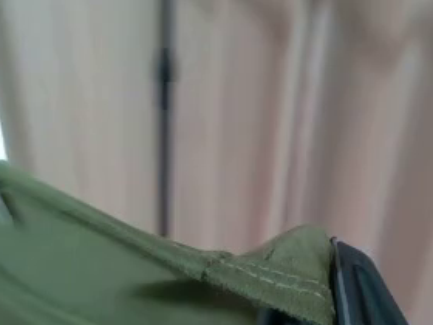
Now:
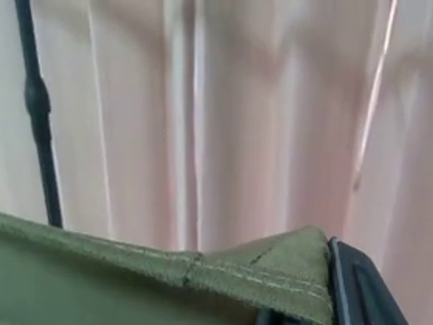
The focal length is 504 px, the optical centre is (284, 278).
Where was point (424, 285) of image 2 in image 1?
out of view
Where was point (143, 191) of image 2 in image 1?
[246, 165]
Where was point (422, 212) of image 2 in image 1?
out of view
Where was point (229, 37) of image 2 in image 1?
[351, 22]
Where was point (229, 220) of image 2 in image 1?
[325, 202]
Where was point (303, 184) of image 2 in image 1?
[405, 175]
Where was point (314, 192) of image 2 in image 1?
[415, 184]
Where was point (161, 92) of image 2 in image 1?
[277, 71]
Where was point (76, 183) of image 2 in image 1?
[185, 151]
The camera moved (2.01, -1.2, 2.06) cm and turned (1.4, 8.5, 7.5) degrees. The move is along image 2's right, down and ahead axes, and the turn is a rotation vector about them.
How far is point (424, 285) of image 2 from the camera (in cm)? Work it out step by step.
In image 1: out of view, so can't triangulate
Depth ~ 85.0 cm
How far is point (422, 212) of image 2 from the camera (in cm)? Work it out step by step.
In image 1: out of view, so can't triangulate
Depth ~ 78.4 cm
